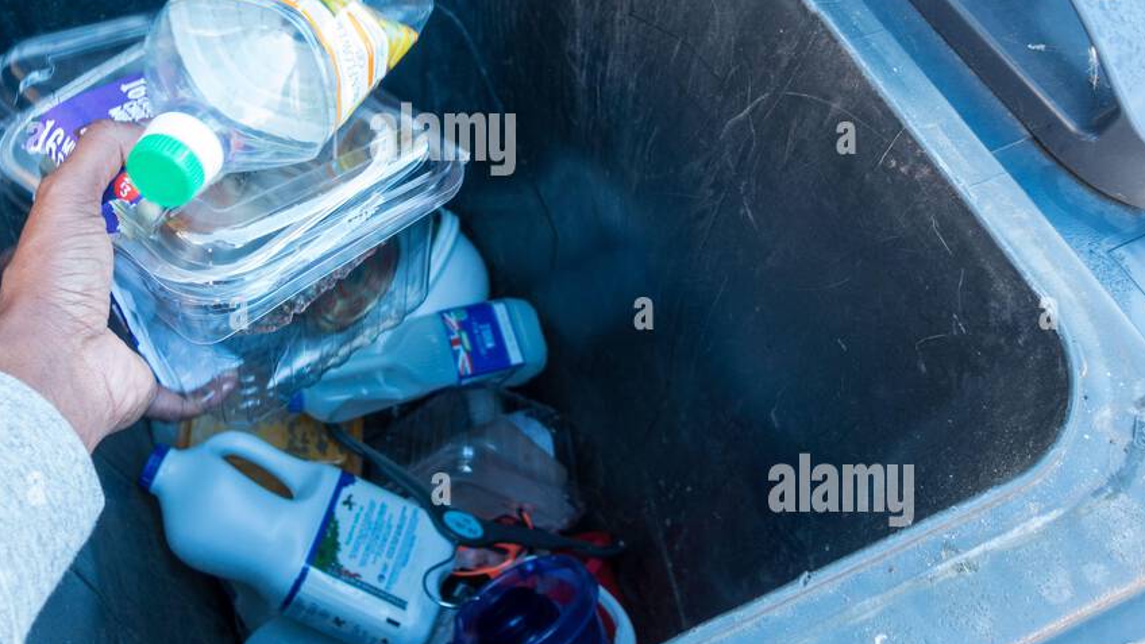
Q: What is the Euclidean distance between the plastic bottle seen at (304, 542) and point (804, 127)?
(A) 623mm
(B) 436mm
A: (B) 436mm
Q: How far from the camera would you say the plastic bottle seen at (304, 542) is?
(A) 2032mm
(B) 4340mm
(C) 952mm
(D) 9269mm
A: (C) 952mm
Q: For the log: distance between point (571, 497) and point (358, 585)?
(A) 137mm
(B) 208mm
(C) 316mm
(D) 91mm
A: (B) 208mm
